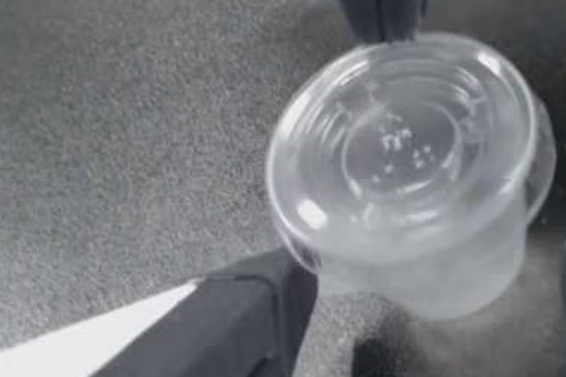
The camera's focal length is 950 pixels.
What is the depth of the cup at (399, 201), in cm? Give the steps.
Real size ≈ 4.1 cm
Edge pixels: (374, 293), (447, 33)
Size in pixels = sqrt((447 - 374)^2 + (293 - 33)^2) = 270 px
Depth = focal length * real size / size in pixels = 950 * 4.1 / 270 = 14.4 cm
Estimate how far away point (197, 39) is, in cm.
21.4
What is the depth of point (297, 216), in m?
0.14
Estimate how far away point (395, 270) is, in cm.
13.9
